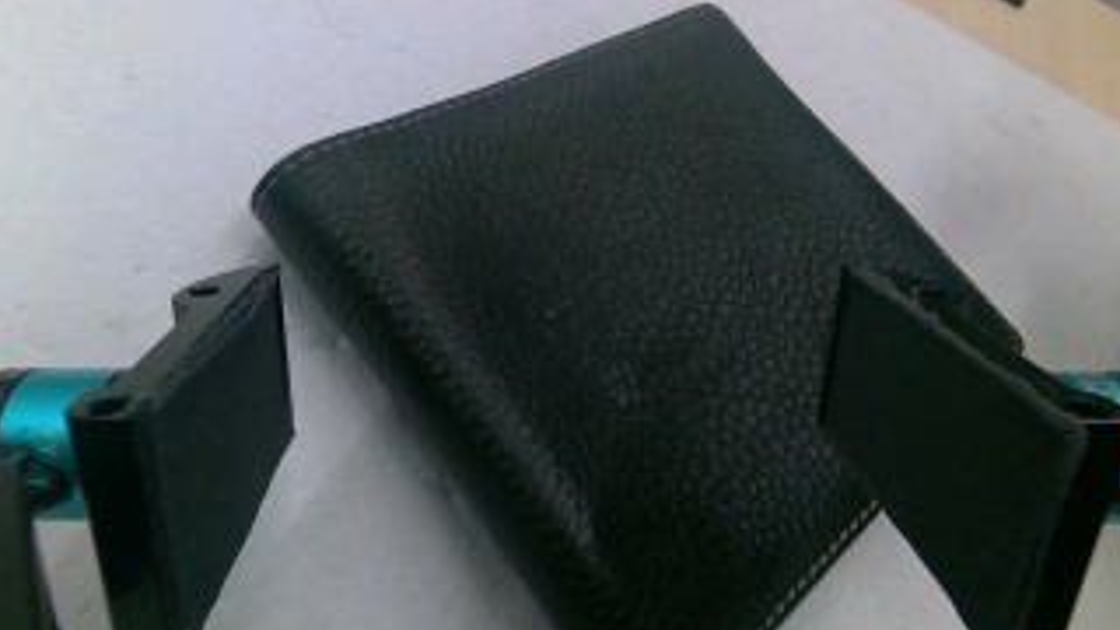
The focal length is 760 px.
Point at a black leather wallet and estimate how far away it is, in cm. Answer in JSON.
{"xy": [568, 243], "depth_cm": 12.1}
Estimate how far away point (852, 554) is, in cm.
12.9
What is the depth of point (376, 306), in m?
0.11
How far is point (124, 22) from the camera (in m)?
0.14
